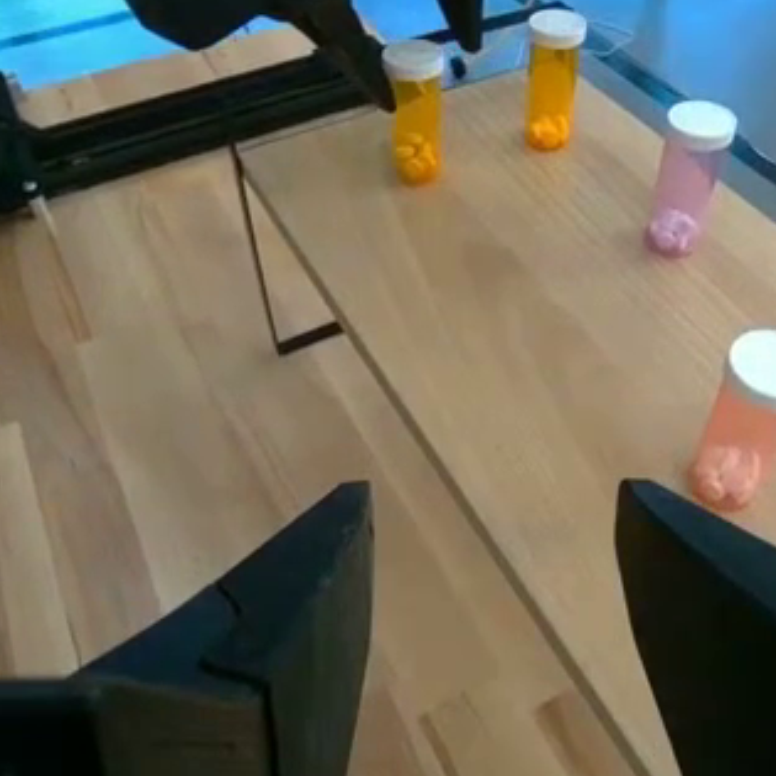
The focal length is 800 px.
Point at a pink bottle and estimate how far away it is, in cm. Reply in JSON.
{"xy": [703, 126], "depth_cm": 30.6}
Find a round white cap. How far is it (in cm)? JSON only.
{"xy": [774, 363], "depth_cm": 22.4}
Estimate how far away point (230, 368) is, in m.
0.508
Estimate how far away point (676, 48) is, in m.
2.482
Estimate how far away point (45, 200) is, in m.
0.625
